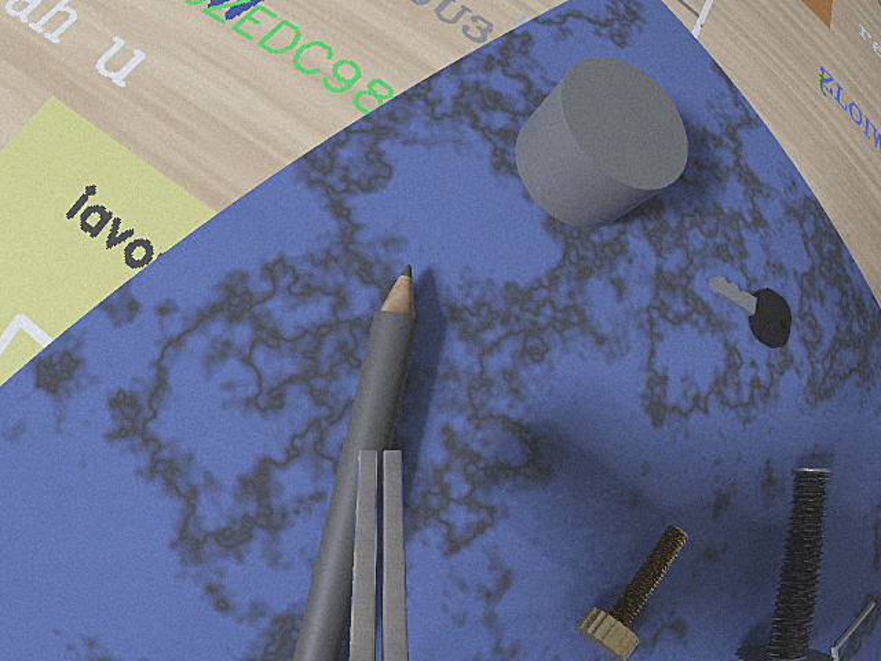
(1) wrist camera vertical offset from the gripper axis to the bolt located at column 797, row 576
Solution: down by 6.0 cm
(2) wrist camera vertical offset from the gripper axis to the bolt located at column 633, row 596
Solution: down by 5.4 cm
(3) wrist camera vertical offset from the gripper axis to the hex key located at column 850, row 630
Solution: down by 11.2 cm
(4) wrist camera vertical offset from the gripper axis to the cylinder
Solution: up by 5.8 cm
